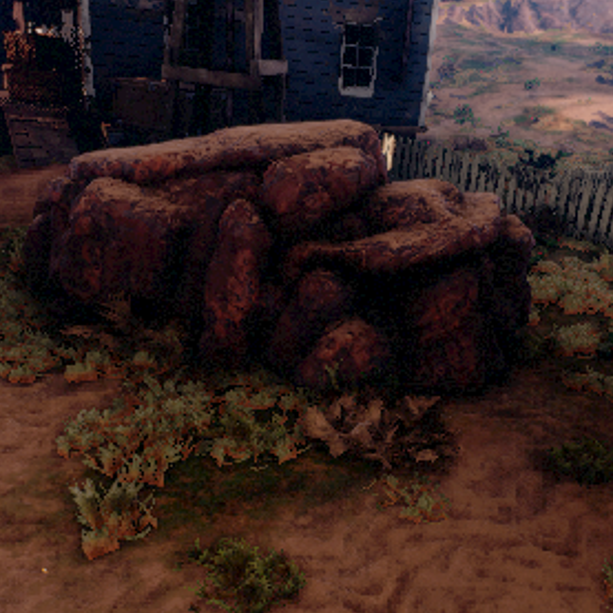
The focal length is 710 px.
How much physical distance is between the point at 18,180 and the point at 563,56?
128 feet

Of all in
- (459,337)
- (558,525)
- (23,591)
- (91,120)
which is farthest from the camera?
(91,120)

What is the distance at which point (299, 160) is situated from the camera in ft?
21.5

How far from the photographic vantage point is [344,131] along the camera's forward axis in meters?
7.34

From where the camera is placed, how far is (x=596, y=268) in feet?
35.5

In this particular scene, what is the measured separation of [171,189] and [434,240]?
2.56 metres

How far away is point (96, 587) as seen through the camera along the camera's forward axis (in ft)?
12.8

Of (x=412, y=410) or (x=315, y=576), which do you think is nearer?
(x=315, y=576)

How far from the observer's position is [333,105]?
17566mm

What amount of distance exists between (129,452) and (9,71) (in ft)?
42.3

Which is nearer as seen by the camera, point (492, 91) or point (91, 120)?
point (91, 120)

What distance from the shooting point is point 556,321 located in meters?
8.52

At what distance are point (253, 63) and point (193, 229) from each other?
170 inches

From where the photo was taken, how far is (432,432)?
203 inches

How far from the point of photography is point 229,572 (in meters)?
3.98

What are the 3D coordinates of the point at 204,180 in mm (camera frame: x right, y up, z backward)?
(-902, 1124, -7028)

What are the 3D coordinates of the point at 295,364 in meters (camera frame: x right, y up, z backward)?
(-0.07, -0.56, -6.47)

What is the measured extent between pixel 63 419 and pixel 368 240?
294cm

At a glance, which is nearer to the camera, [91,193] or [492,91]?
[91,193]

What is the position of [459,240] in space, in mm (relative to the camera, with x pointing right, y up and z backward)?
(1375, 550, -6251)

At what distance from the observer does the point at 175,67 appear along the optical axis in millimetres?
10730

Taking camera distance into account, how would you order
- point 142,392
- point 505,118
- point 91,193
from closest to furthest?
point 142,392 → point 91,193 → point 505,118

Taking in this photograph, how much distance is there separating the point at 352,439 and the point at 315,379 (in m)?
1.12
